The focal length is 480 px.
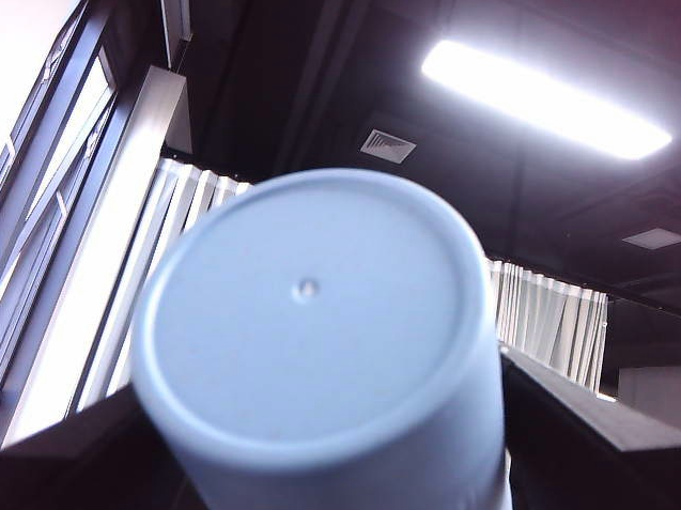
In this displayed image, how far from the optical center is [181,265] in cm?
9.1

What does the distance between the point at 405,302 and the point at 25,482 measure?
0.202ft

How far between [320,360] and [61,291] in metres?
2.738

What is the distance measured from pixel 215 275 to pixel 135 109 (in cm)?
289.6

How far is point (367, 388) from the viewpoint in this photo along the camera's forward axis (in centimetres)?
7.3

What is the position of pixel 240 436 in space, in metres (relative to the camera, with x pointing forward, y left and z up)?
(0.071, 0.015, -0.026)

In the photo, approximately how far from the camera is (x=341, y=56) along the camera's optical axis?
2.616 metres

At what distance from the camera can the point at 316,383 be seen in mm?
74

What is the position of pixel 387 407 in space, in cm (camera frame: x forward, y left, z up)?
(7.1, -0.7, -2.2)

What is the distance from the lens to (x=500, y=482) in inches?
3.79

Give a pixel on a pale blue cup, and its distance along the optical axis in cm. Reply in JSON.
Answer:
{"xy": [309, 321], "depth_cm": 8.1}

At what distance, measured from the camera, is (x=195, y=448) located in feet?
0.235

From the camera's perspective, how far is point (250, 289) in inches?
3.39

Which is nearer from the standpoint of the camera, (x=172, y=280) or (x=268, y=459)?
(x=268, y=459)

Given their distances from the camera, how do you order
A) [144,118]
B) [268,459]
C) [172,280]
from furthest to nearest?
[144,118] → [172,280] → [268,459]

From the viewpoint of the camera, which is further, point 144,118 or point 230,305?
point 144,118

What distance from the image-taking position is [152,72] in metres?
2.692

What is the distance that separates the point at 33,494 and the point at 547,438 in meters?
0.094
